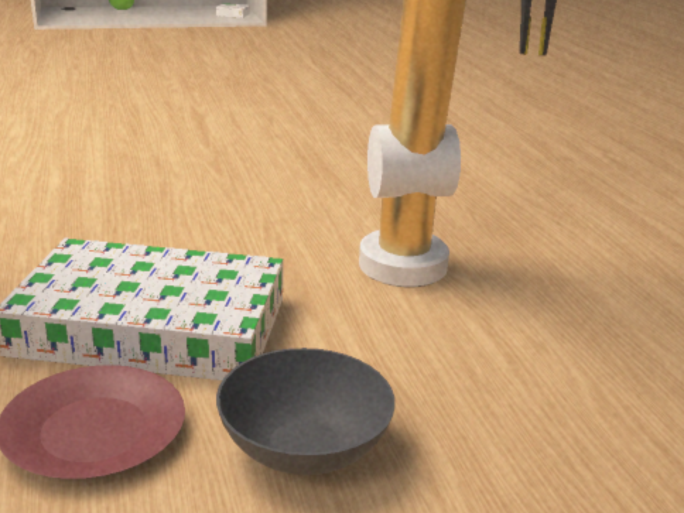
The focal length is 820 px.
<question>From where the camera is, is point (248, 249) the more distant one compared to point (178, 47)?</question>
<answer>No</answer>
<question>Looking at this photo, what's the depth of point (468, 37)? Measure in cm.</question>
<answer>255.7</answer>
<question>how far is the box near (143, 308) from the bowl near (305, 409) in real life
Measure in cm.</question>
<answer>21.5</answer>
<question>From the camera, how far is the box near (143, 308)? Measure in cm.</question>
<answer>88.9</answer>
